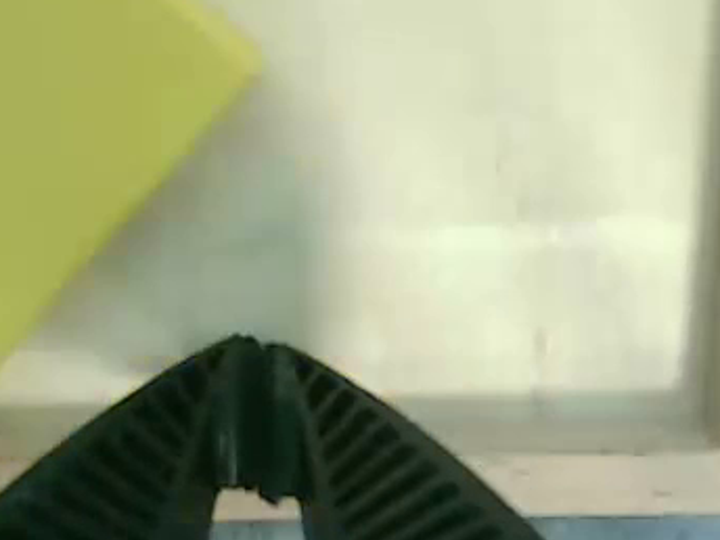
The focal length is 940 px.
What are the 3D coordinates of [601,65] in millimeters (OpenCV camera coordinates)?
(27, -23, 107)

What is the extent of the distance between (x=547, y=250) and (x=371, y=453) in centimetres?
3.3

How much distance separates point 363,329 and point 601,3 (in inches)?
1.90

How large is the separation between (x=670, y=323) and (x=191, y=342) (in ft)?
0.196

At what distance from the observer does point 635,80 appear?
0.353 ft

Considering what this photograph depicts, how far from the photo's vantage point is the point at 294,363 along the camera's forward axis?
0.112 m

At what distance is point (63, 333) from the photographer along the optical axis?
121 mm

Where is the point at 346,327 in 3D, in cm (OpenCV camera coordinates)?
(-0.2, 0.7, 12.0)

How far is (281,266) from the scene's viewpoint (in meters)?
0.117

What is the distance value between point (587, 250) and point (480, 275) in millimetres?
13

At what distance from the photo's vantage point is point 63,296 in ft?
0.390

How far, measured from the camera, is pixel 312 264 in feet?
0.382

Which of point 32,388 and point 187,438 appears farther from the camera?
point 32,388

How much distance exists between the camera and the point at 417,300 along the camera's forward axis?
0.118m

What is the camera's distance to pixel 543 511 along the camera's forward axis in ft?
0.423

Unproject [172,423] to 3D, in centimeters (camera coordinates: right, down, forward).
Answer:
(-2.1, 1.7, 10.4)

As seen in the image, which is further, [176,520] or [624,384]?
[624,384]

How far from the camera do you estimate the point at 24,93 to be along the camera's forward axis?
0.333 feet

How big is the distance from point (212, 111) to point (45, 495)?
1.68 inches

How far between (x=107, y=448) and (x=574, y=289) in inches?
2.28
